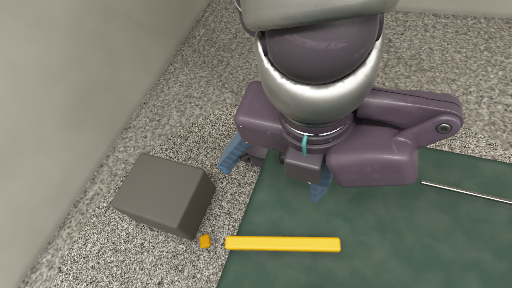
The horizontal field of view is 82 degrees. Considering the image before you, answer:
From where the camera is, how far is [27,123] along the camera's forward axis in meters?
1.261

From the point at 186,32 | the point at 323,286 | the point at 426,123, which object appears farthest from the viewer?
the point at 186,32

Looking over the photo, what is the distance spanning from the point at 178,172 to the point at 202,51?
3.527 ft

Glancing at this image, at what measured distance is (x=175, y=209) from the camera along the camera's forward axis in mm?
1219

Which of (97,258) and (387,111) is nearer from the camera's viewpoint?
(387,111)

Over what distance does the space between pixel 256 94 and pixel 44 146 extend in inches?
57.11

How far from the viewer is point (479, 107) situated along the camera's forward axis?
1492mm

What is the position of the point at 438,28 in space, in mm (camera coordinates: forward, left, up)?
(1822, -1125, 712)

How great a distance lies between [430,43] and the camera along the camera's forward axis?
1.768m

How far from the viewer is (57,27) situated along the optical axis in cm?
129.3

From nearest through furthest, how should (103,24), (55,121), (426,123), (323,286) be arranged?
(426,123)
(323,286)
(55,121)
(103,24)

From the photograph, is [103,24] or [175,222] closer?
[175,222]

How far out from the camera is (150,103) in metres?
1.873

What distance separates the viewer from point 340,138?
0.241 metres

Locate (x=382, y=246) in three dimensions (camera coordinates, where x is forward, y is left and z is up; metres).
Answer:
(0.544, -0.233, -0.189)

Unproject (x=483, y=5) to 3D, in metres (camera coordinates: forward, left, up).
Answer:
(1.763, -1.358, 0.827)

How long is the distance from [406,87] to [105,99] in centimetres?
165.4

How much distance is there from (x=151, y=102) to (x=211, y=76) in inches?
16.35

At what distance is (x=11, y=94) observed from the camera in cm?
118.0

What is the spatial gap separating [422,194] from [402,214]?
6.0 cm

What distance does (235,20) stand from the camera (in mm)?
2185

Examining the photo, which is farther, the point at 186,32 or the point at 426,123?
the point at 186,32

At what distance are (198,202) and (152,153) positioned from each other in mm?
520
